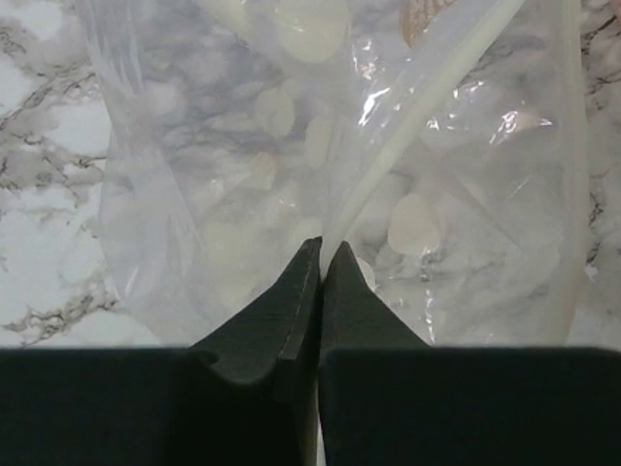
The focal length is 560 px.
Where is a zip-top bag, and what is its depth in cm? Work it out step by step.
Location: (220, 76)
Edge pixels: (108, 112), (583, 99)
Size in the image = sqrt((583 - 108)^2 + (112 - 99)^2) = 475 px
Actual size ≈ 30.9 cm
Distance = focal length * actual size / size in the image = 560 * 30.9 / 475 = 36.4 cm
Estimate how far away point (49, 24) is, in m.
0.414
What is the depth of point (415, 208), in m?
0.321
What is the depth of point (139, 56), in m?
0.383
